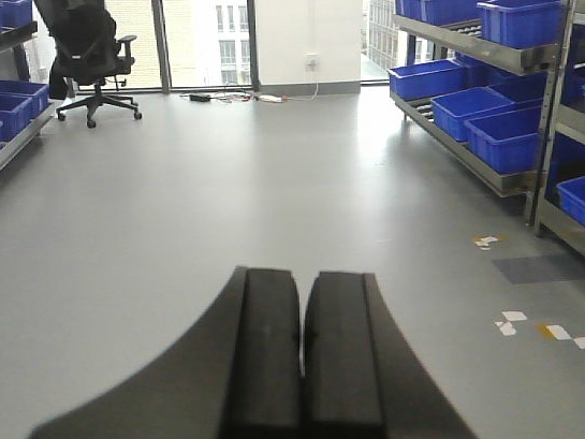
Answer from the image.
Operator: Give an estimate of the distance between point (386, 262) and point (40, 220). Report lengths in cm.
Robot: roughly 152 centimetres
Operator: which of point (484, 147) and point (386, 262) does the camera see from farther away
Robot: Point (484, 147), by depth.
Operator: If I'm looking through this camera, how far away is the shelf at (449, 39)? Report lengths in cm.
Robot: About 269 centimetres.
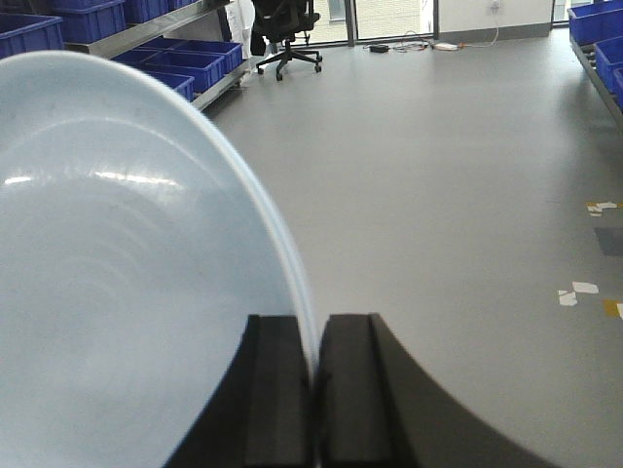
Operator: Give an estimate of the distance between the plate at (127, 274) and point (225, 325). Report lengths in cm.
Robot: roughly 4 centimetres
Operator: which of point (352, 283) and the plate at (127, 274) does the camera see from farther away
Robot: Point (352, 283), by depth.
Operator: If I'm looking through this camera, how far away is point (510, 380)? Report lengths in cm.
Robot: About 126 centimetres.
